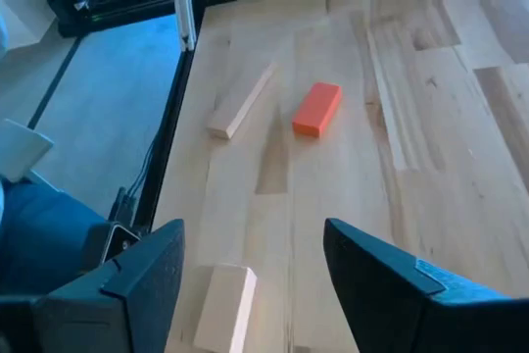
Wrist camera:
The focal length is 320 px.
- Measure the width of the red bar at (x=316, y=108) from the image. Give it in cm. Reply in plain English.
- The width across the red bar at (x=316, y=108) works out to 3.4 centimetres.
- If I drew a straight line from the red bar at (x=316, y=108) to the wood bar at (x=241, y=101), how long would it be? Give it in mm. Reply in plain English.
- The Euclidean distance from the red bar at (x=316, y=108) to the wood bar at (x=241, y=101) measures 87 millimetres.
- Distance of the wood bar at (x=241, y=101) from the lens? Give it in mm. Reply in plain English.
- Looking through the camera, the wood bar at (x=241, y=101) is about 364 millimetres away.
